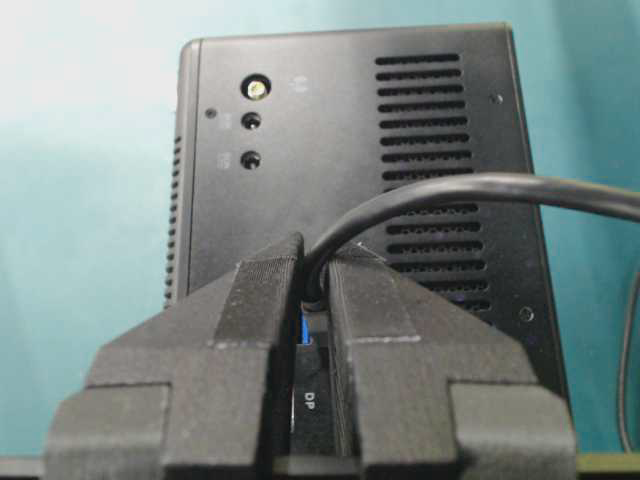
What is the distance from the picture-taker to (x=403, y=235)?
0.642 ft

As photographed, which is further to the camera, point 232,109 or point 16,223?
point 16,223

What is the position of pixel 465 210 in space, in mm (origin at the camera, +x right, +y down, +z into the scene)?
(45, -12, 196)

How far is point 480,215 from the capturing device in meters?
0.194

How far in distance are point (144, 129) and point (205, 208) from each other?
229 millimetres

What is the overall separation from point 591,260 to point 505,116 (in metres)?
0.209

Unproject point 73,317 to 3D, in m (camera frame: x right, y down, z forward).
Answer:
(-0.142, 0.039, 0.379)

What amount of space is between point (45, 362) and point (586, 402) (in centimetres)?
30.6

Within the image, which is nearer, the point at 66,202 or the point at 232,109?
the point at 232,109

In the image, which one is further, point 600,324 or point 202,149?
point 600,324

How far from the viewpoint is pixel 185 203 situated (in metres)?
0.200

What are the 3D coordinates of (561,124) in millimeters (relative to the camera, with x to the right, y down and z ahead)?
(152, -78, 403)

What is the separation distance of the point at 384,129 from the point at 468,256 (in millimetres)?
48

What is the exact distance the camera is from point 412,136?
20.2 centimetres

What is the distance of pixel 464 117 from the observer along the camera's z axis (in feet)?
0.668

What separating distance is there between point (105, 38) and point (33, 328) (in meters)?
0.194

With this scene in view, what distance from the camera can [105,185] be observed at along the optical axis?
40.0 centimetres

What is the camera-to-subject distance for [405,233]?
19.7cm

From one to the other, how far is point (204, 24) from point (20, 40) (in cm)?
12.8

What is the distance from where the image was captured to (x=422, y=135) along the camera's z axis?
0.202 m

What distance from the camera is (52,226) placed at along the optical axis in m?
0.399
